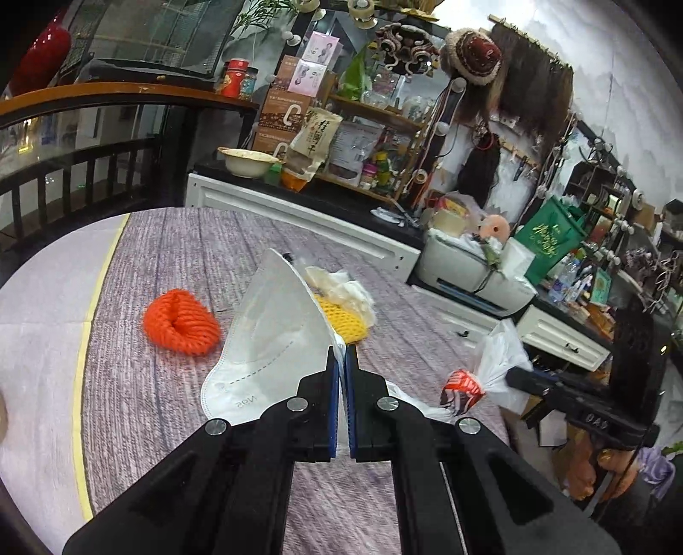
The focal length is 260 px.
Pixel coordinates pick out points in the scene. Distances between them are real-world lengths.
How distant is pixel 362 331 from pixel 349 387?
0.24m

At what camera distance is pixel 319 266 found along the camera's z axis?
47.7cm

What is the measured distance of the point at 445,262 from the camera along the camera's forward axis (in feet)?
2.33

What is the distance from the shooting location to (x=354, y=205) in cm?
78.7

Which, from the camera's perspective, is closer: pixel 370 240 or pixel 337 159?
pixel 370 240

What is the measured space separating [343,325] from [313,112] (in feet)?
2.37

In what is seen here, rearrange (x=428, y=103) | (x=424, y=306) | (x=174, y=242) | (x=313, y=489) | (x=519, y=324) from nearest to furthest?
(x=313, y=489)
(x=174, y=242)
(x=424, y=306)
(x=428, y=103)
(x=519, y=324)

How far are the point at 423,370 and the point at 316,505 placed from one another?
23.0 cm

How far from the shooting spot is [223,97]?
67.8 cm

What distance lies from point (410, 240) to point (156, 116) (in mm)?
1419

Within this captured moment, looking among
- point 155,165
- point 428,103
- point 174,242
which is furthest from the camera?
point 155,165

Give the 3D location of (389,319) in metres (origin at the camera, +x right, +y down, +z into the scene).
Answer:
(0.076, 0.051, 0.412)

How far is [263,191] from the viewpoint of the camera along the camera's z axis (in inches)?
28.74

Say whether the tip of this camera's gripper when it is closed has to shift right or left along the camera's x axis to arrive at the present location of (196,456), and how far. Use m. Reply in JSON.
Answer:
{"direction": "left", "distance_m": 0.039}

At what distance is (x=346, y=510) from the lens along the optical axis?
0.16 meters

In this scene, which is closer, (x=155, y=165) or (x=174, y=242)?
(x=174, y=242)

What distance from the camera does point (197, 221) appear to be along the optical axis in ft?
1.53

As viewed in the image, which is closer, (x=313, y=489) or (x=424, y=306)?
(x=313, y=489)

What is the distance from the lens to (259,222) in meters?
0.56

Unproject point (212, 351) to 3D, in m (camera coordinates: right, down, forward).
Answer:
(-0.137, 0.068, 0.249)

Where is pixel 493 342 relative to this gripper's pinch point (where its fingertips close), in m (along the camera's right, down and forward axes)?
(0.138, 0.016, 0.077)

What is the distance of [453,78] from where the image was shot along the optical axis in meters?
0.71

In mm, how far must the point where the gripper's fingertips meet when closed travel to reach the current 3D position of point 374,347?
222

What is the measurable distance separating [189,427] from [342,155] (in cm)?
90.2

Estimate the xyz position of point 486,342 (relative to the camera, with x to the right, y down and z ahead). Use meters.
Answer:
(0.130, 0.050, 0.208)

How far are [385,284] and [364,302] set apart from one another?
182 millimetres

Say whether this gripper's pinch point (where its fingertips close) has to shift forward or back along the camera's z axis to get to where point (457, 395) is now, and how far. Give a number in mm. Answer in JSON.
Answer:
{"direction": "forward", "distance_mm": 45}
